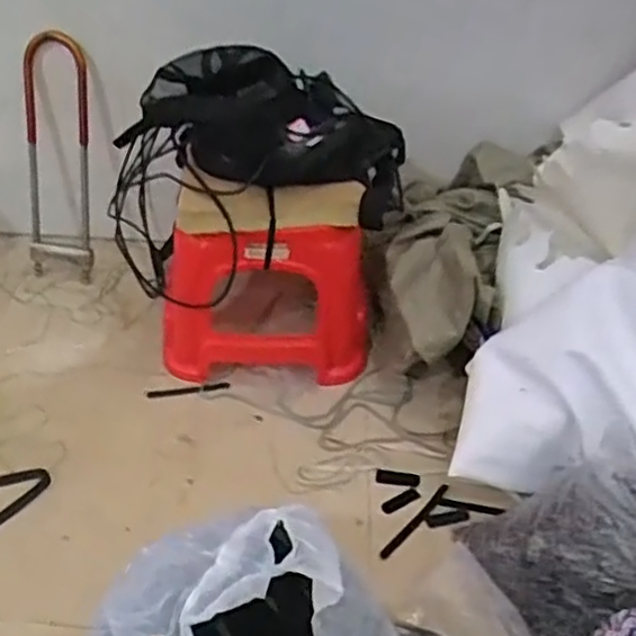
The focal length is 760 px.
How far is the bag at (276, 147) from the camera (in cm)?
104.5
